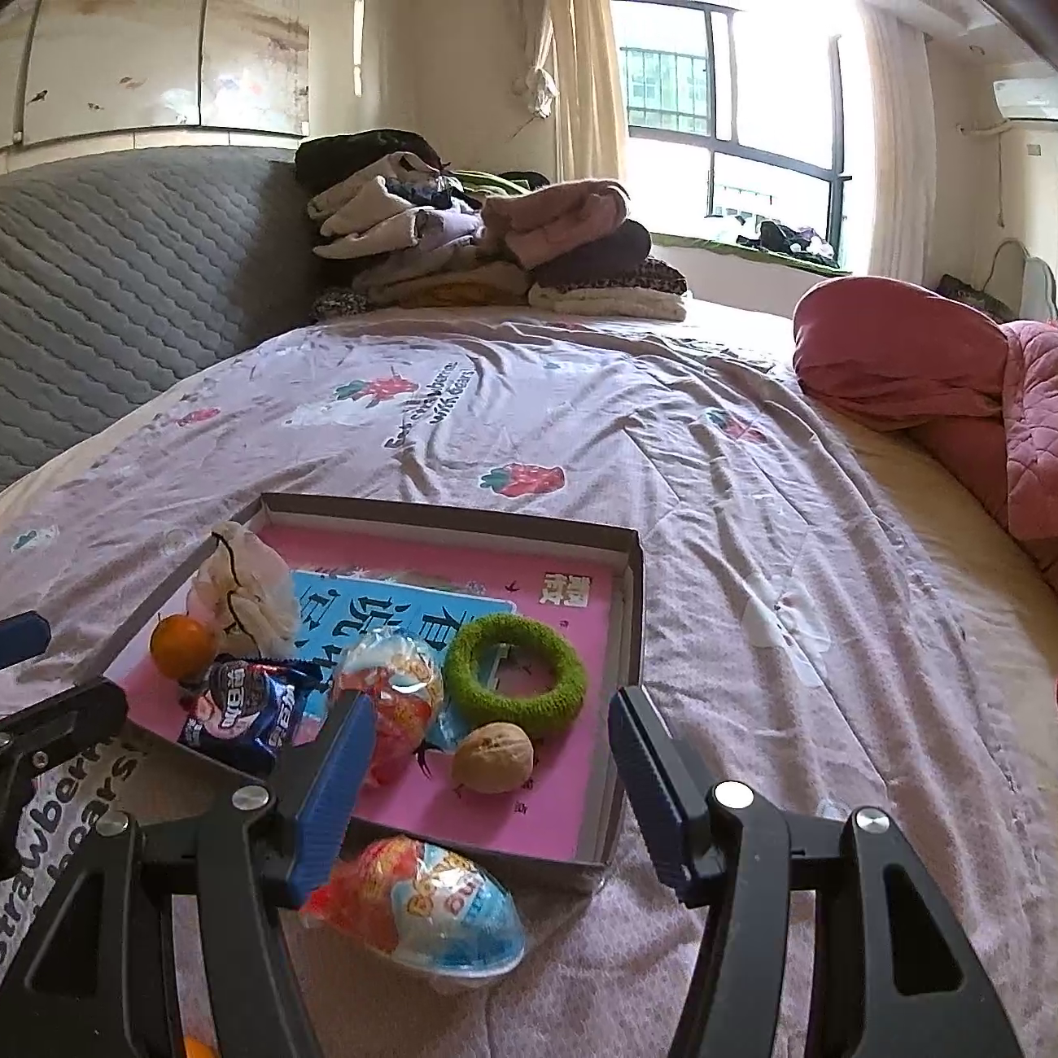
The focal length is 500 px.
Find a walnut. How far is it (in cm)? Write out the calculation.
Position in the image: (493, 758)
Edge pixels: (453, 758), (533, 758)
Apparent size = 533 − 453 = 80 px
True size ≈ 3.3 cm
Depth = focal length × true size ÷ apparent size = 500 × 3.3 ÷ 80 = 20.6 cm
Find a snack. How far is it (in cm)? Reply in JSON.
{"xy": [408, 898], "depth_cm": 13.0}
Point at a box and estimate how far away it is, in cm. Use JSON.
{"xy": [303, 526], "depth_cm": 38.6}
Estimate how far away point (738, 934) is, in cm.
4.5
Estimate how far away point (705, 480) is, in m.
0.433
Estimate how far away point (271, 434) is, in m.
0.531
